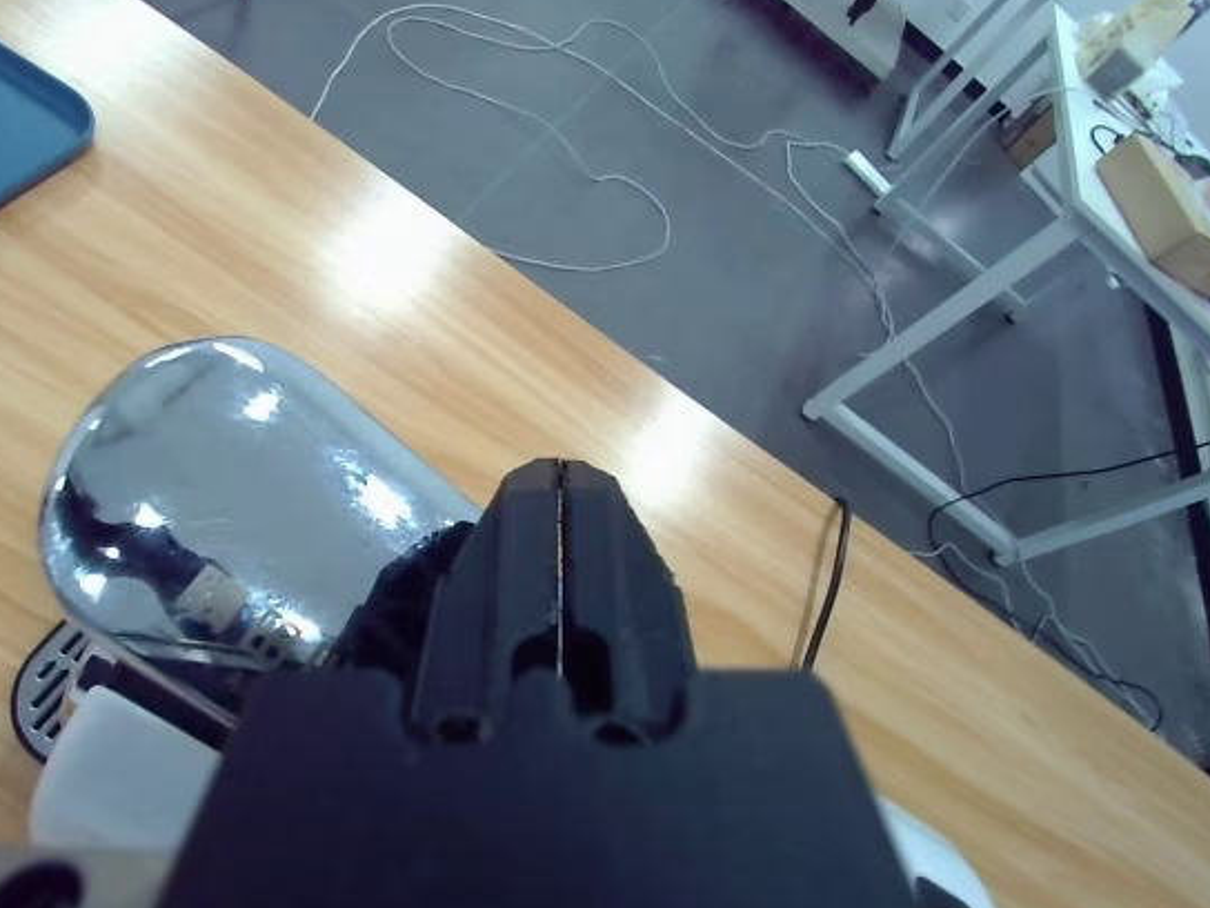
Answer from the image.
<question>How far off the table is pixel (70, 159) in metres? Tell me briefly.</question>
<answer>Pixel (70, 159) is 0.000 m above the table.</answer>
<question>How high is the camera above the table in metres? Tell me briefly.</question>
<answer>The lens's height over the table is 0.336 m.</answer>
